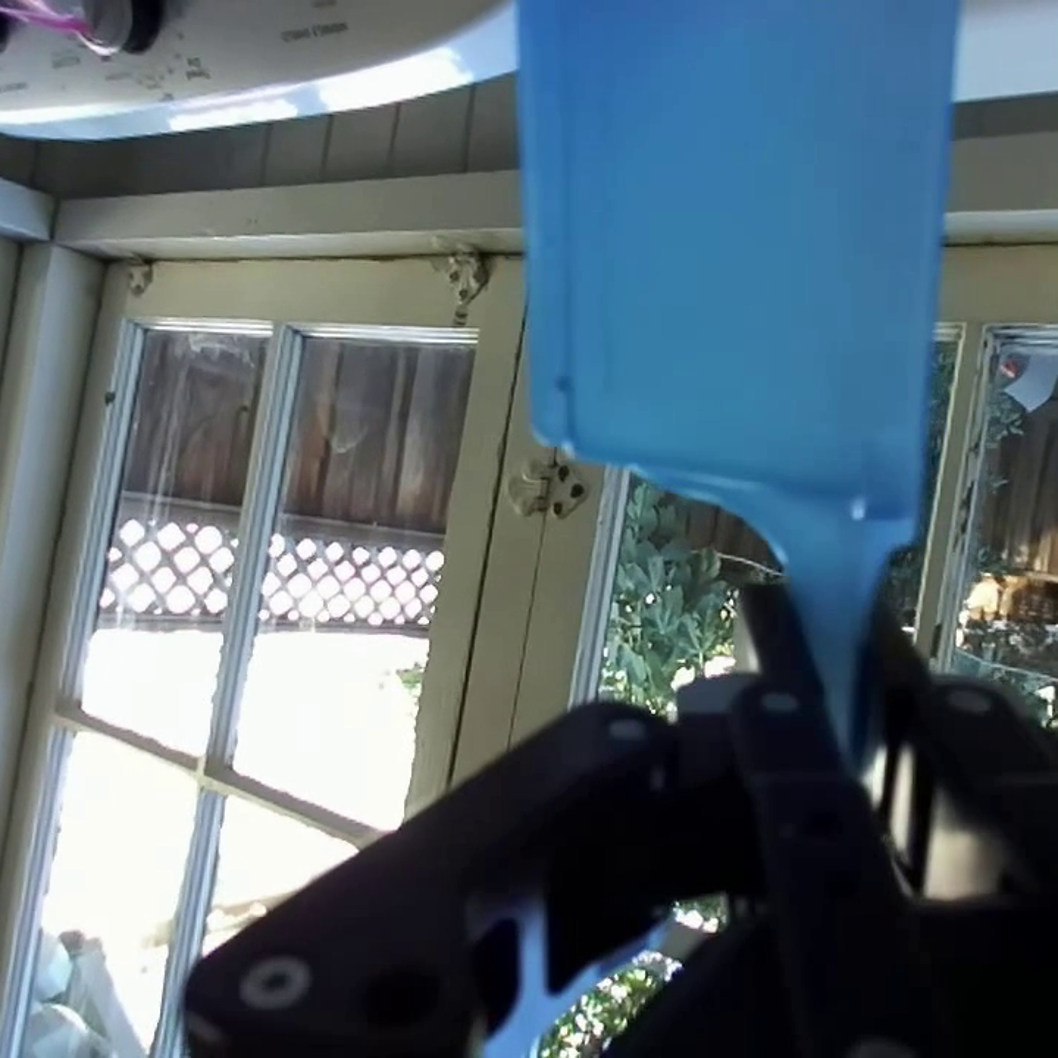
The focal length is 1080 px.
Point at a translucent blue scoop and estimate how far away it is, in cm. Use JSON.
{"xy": [729, 119], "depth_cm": 13.6}
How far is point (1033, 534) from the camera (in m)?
0.641
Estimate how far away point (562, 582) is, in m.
0.796
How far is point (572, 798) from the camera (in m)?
0.106
